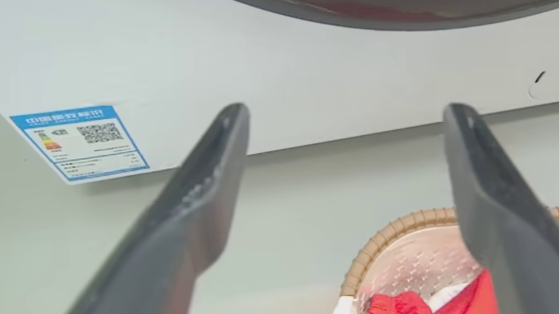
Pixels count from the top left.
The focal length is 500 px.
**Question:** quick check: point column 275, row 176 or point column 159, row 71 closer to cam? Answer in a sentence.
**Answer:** Of point column 275, row 176 and point column 159, row 71, nearest the camera position is point column 159, row 71.

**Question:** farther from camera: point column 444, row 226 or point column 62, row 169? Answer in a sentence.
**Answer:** Of point column 444, row 226 and point column 62, row 169, the camera is farther from point column 62, row 169.

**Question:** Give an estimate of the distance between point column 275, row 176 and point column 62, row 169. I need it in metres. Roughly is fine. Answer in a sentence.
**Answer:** Between point column 275, row 176 and point column 62, row 169, the distance is 0.18m.

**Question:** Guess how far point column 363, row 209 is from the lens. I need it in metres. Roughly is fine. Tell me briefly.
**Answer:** The camera is separated from point column 363, row 209 by 0.46m.

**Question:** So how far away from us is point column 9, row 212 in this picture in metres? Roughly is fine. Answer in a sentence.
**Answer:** The distance from the camera to point column 9, row 212 is 0.47m.

